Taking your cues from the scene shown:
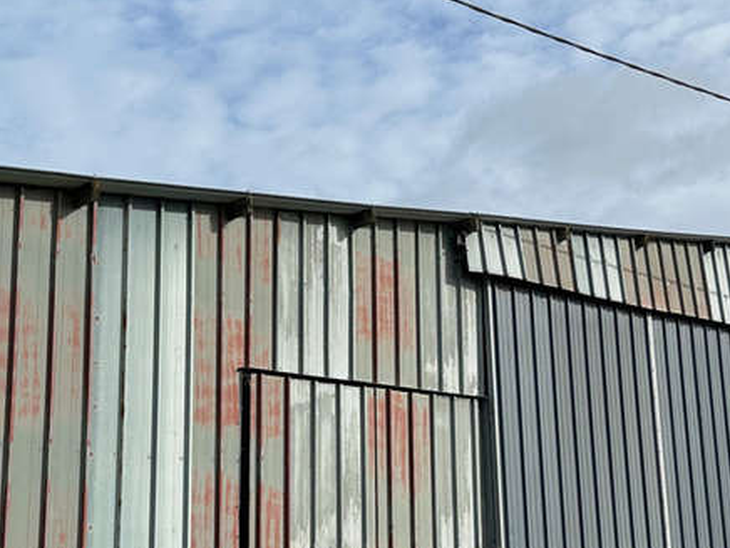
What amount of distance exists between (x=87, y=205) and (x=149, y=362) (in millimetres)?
1431

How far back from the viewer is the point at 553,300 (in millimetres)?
13795

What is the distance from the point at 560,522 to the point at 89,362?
5.69 m

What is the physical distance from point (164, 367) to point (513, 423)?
4.19 metres

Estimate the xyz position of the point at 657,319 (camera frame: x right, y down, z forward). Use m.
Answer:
(3.60, 0.57, 14.88)

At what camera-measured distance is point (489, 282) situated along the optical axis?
1323 cm

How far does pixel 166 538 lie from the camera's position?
10.1m

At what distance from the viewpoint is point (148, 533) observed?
32.9 feet

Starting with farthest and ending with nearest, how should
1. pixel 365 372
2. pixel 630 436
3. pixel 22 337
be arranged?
pixel 630 436 > pixel 365 372 > pixel 22 337

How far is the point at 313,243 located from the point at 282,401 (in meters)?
1.64

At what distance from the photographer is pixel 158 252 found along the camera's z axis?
422 inches

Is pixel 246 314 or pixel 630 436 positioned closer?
pixel 246 314

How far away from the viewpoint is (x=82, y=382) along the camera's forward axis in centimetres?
996

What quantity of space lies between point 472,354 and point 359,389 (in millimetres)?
1600

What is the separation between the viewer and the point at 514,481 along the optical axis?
12.8m

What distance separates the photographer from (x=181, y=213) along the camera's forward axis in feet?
36.0

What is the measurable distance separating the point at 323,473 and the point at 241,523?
103cm

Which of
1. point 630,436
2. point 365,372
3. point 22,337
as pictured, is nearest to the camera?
point 22,337

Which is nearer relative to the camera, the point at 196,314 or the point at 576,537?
the point at 196,314

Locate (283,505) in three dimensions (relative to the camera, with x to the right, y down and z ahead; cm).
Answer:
(-74, 210, 1096)

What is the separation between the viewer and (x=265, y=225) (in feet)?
37.9

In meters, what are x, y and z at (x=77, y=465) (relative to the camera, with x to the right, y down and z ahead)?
(-2.31, 1.55, 9.77)
